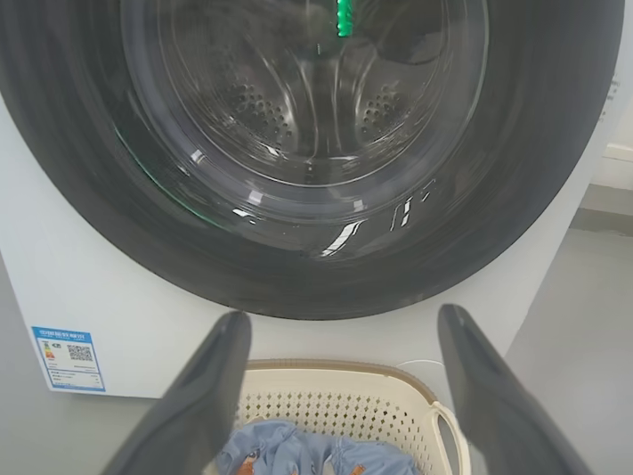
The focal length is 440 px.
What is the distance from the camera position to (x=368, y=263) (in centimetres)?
43.3

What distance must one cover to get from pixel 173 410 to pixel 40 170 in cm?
43.3

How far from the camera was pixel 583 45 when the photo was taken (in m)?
0.327

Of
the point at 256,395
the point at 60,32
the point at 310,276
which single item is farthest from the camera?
the point at 256,395

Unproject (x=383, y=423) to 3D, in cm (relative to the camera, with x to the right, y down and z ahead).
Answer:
(8.7, 24.3, 54.7)

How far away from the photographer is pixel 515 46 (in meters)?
0.346

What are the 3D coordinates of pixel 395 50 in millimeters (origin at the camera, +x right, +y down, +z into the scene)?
(73, -169, 407)

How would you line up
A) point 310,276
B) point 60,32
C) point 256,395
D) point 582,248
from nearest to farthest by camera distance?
1. point 60,32
2. point 310,276
3. point 256,395
4. point 582,248

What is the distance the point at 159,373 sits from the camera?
1.852 ft

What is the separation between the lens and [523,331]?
843 millimetres

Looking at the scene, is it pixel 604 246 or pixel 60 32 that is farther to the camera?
pixel 604 246

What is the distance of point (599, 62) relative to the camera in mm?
331

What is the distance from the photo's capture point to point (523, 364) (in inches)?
29.76

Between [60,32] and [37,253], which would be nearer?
[60,32]

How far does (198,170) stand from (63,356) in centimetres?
30.5

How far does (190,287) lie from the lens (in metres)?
0.453

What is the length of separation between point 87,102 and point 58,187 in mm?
82

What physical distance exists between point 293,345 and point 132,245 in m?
0.219

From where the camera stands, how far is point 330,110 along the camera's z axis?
1.455 ft

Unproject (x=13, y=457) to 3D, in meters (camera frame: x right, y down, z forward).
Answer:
(-0.359, 0.261, 0.521)

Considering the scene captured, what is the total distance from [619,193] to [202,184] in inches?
62.67

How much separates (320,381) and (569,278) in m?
0.830

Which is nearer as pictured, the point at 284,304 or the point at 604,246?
the point at 284,304
